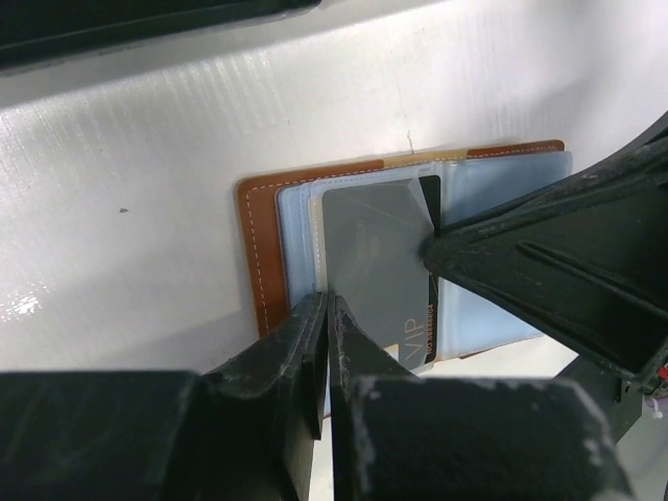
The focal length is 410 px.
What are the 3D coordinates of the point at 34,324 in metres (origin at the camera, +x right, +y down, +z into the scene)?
(-0.085, 0.020, 0.113)

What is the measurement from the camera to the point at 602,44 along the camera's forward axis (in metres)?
0.212

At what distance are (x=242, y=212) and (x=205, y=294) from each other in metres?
0.030

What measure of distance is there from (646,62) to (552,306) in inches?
7.49

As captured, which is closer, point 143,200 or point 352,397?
point 352,397

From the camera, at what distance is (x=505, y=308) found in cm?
15.4

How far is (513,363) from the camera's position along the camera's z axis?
24.7 cm

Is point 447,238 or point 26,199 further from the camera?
point 447,238

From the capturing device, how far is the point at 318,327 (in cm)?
11.5

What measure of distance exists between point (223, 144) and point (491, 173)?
4.61 inches

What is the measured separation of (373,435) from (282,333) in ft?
0.236

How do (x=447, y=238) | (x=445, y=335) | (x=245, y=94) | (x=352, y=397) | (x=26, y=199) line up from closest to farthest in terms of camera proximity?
(x=352, y=397) → (x=26, y=199) → (x=245, y=94) → (x=447, y=238) → (x=445, y=335)

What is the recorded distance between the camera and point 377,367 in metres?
0.080

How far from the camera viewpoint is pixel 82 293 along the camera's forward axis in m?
0.118

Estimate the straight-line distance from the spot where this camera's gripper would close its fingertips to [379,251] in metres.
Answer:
0.031

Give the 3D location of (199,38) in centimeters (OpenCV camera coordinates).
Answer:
(-4.0, -6.2, 11.6)

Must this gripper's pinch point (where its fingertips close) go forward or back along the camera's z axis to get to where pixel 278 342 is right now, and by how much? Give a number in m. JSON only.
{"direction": "back", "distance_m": 0.056}

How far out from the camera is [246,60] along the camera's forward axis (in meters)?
0.124

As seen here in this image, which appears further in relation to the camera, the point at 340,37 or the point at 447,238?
the point at 447,238

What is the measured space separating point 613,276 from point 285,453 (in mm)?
127

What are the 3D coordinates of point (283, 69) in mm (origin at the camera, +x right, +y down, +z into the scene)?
(-18, -59, 131)

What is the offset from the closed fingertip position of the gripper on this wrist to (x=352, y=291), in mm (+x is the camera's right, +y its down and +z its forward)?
(10, -1, 12)

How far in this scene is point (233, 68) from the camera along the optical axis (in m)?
0.123

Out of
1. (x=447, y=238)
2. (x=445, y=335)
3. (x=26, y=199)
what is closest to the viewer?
(x=26, y=199)

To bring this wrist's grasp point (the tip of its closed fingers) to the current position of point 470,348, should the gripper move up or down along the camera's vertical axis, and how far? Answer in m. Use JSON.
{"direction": "down", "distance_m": 0.031}

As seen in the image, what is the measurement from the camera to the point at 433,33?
15.6cm
